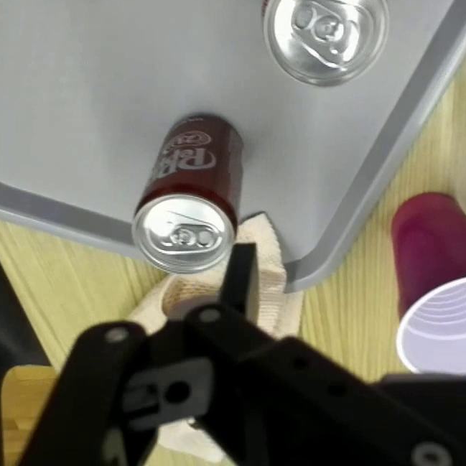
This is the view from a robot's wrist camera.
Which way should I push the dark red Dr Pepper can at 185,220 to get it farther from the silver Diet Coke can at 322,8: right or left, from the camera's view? left
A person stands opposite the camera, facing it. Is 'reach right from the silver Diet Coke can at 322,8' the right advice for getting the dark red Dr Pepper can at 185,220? yes
